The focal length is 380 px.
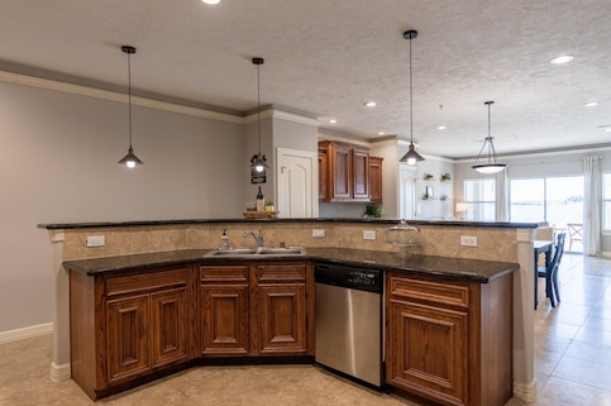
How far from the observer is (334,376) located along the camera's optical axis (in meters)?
2.93

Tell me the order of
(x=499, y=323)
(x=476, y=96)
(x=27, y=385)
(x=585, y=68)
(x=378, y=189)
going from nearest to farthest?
1. (x=499, y=323)
2. (x=27, y=385)
3. (x=585, y=68)
4. (x=476, y=96)
5. (x=378, y=189)

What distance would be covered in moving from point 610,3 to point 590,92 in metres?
2.57

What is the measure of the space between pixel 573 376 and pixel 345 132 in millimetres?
5398

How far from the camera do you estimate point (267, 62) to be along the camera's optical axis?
3813 mm

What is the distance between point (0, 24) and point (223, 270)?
2583 millimetres

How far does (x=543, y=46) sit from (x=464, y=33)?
0.85m

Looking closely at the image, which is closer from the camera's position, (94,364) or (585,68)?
(94,364)

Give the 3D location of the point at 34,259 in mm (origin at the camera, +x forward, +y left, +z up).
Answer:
(3982, 2830, -598)

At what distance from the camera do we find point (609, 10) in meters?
2.80

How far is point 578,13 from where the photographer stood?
2.84 meters

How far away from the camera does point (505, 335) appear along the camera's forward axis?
8.20 feet

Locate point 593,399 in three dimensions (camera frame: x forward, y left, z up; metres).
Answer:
(2.50, -1.95, -1.33)

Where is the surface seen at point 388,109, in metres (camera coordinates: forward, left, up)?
(5.66, -1.25, 1.39)

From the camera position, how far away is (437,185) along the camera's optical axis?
10.1m

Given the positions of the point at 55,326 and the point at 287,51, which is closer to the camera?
the point at 55,326

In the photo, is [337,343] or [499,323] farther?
[337,343]

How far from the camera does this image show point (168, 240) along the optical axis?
349cm

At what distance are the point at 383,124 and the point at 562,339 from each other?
4265 mm

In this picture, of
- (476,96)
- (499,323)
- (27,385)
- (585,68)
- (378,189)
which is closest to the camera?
(499,323)

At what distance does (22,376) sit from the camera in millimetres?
3022

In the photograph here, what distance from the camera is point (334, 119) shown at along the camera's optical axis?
6.29 meters

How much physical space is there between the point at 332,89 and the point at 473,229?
8.59 ft
